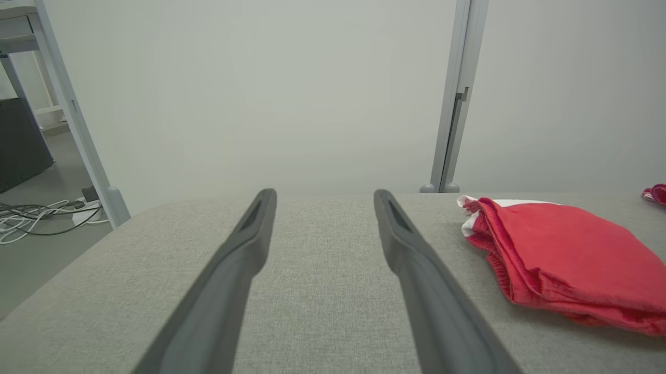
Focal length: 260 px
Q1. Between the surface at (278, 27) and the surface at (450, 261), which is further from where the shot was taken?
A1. the surface at (278, 27)

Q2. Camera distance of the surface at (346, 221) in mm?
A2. 359 mm

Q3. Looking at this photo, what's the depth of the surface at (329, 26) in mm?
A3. 574 mm

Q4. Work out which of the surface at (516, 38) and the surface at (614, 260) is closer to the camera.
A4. the surface at (614, 260)

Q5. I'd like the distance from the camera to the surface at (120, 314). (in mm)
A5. 235 mm

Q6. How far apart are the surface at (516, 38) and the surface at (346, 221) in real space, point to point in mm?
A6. 593 mm

